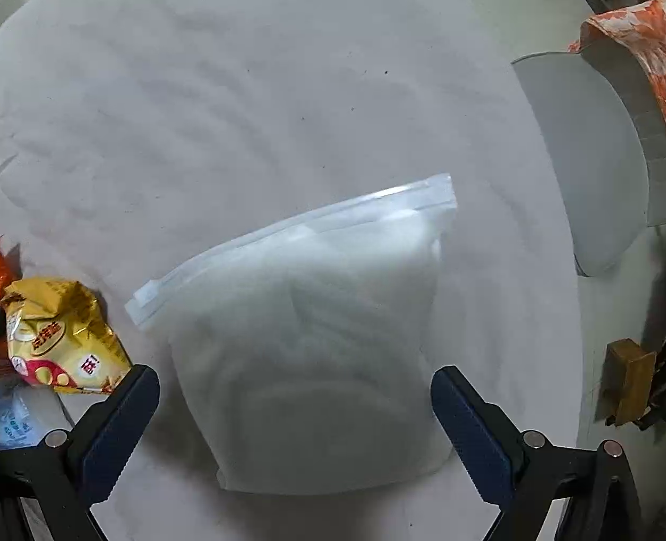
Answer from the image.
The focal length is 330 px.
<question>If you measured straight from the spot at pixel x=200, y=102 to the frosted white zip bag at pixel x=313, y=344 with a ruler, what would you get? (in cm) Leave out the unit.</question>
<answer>12.8</answer>
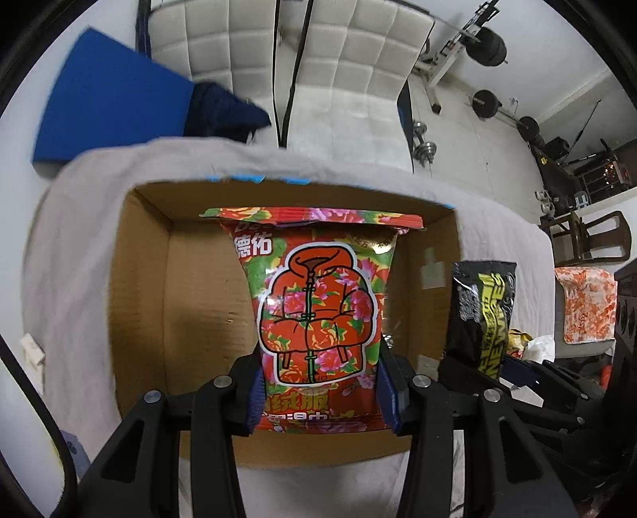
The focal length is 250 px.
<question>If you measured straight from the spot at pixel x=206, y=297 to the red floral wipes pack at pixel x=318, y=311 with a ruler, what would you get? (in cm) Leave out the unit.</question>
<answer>21.2</answer>
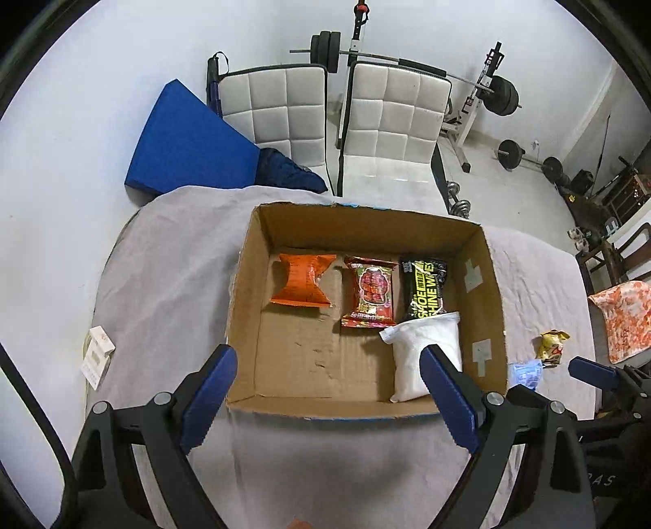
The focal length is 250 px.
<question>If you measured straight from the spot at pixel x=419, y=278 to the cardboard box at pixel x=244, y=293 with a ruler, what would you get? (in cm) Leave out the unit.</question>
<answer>25.7</answer>
